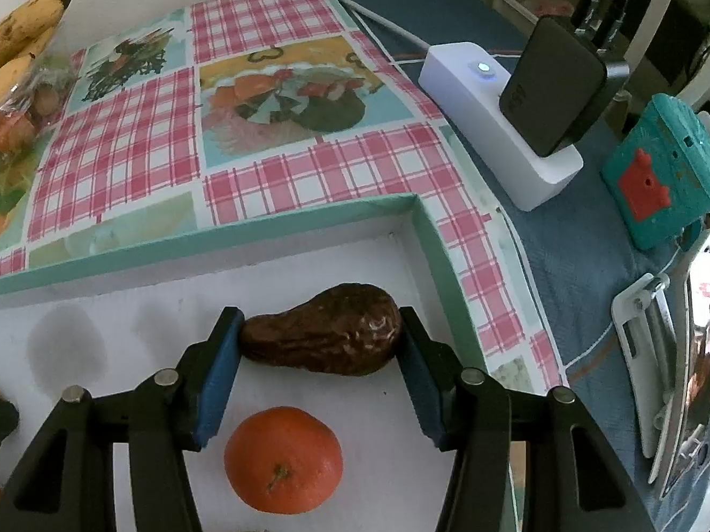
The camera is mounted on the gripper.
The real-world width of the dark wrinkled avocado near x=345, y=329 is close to 2.7 centimeters.
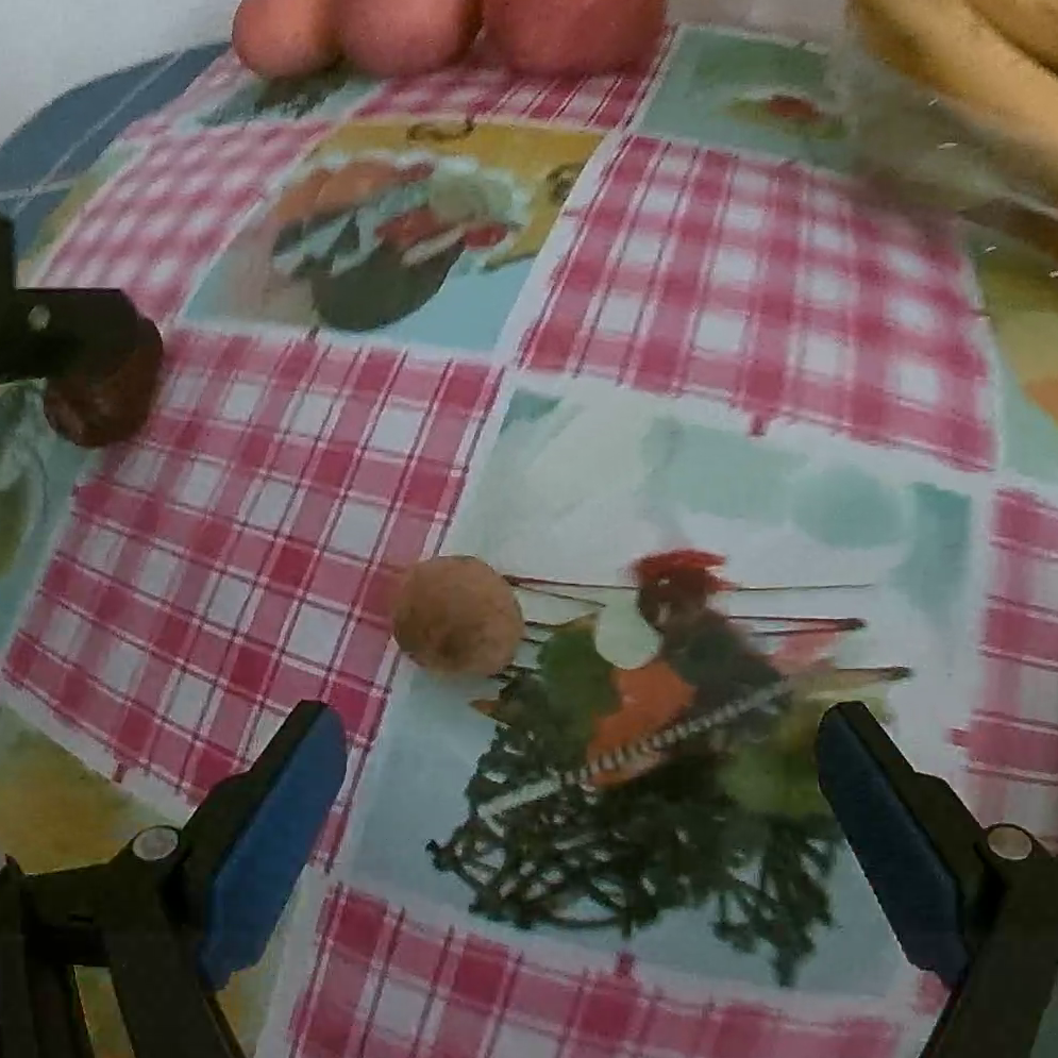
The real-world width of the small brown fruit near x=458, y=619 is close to 2.5 centimeters.
